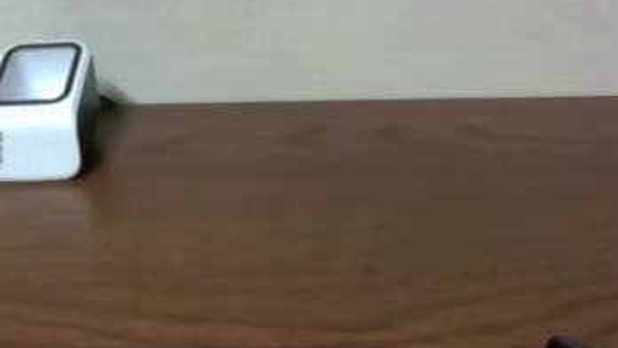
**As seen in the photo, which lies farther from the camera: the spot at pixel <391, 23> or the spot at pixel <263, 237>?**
The spot at pixel <391, 23>.

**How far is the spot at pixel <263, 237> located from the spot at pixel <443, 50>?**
11.6 inches.

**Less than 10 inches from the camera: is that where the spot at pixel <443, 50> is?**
Nope.

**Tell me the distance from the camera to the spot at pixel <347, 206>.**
17.2 inches.

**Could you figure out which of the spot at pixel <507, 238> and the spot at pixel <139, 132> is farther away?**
The spot at pixel <139, 132>.

